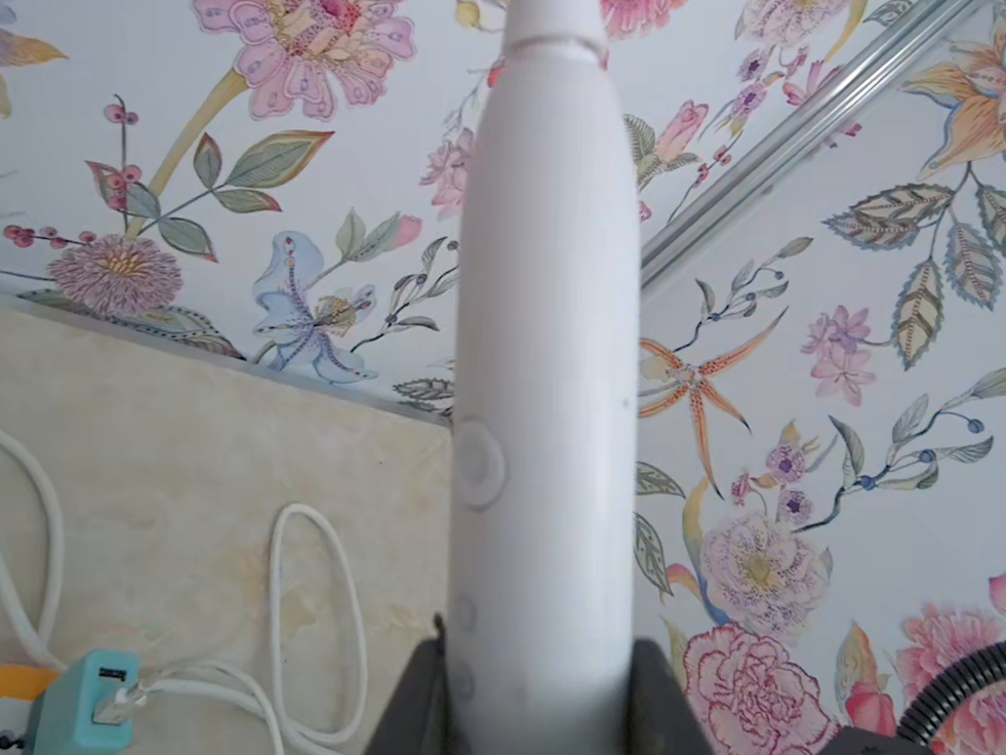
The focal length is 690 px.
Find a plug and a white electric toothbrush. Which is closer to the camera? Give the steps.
Plug: at (75, 744), depth ≈ 29.5 cm
White electric toothbrush: at (547, 342), depth ≈ 7.7 cm
Compare the depths: 7.7 < 29.5
Closer: white electric toothbrush
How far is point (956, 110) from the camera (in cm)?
71.9
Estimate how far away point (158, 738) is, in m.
0.389
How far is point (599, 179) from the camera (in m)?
0.079
